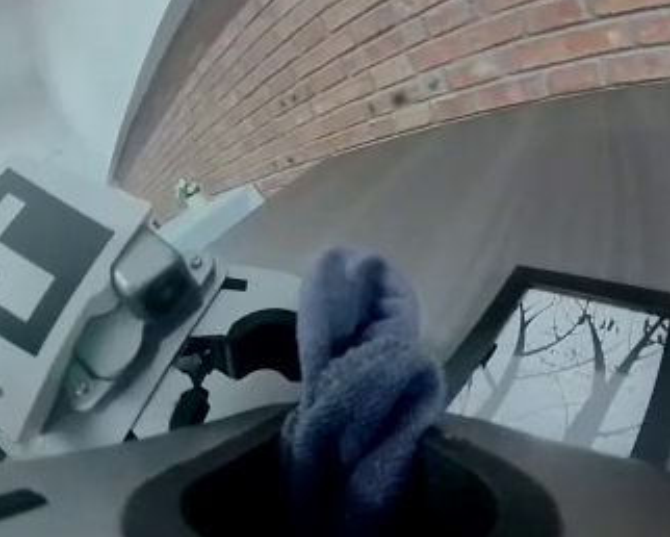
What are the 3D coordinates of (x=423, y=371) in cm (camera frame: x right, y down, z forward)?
(2.5, 3.0, 8.6)

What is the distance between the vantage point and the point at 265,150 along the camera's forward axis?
3.720ft

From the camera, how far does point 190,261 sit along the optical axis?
127 mm

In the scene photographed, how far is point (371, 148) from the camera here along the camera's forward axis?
2.488 ft

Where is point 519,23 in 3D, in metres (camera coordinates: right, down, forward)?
(0.329, -0.435, 0.419)

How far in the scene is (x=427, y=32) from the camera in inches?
20.87

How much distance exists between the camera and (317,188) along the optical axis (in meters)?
0.66

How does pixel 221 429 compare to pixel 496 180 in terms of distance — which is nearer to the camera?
pixel 221 429

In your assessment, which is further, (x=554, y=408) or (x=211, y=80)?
(x=211, y=80)

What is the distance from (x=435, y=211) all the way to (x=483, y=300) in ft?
0.52

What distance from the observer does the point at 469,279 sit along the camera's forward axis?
225 mm

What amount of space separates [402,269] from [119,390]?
23.1 cm

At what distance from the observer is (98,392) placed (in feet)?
0.31

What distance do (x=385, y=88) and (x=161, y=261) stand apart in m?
0.74

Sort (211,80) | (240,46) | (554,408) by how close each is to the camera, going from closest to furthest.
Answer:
(554,408)
(240,46)
(211,80)

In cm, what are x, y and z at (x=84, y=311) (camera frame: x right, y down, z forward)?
(-8.7, 1.6, 9.3)

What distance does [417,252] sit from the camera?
28.7cm

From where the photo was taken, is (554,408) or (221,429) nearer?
(221,429)

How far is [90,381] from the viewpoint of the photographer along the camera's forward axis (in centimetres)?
9.5

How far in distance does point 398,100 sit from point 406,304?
27.94 inches

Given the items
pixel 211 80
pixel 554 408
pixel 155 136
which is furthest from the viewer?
pixel 155 136

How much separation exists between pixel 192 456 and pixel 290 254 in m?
0.37

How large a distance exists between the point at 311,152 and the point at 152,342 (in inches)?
38.06
